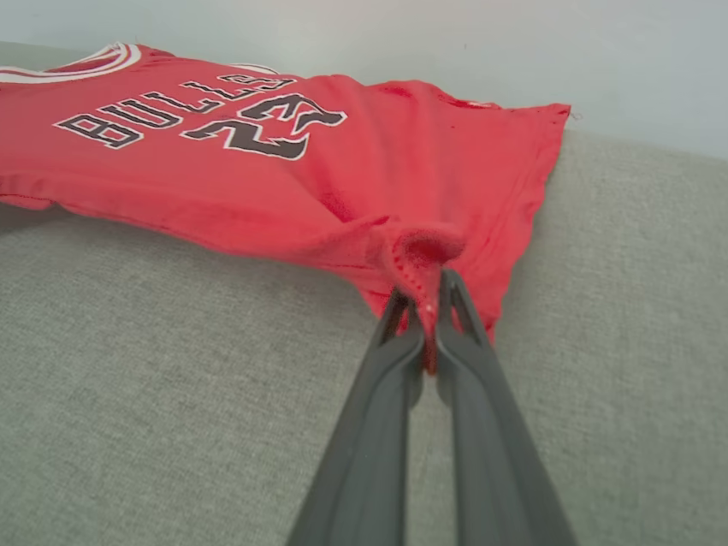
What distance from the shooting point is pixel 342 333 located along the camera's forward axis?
7.18 inches

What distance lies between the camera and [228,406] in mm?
169

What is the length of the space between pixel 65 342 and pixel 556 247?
0.228m

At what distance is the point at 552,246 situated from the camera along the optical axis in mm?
203

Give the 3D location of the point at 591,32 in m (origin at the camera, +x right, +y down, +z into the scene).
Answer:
(0.213, -0.228, 0.358)

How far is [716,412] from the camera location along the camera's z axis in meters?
0.146

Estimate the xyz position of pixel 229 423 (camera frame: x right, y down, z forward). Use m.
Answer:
(-0.049, 0.056, 0.165)

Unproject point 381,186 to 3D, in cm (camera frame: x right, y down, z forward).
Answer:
(0.9, -4.5, 21.7)

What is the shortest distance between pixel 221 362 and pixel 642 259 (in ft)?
0.661

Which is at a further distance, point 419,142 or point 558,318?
point 419,142

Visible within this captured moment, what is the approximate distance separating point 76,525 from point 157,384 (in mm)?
50

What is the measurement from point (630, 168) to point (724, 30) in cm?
21.3

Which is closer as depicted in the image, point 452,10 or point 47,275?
point 47,275

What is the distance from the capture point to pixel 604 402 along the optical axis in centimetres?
15.3

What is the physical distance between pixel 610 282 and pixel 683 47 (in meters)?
0.309

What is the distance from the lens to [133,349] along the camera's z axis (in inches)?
7.41

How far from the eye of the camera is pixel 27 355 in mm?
192

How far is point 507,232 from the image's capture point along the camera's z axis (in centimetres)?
20.3

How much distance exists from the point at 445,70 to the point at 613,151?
25.0 centimetres

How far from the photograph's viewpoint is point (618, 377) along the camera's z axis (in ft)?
0.518

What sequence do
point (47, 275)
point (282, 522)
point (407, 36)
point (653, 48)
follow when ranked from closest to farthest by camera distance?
point (282, 522) < point (47, 275) < point (653, 48) < point (407, 36)

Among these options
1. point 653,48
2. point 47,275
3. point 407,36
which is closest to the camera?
point 47,275

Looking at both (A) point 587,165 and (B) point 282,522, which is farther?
(A) point 587,165
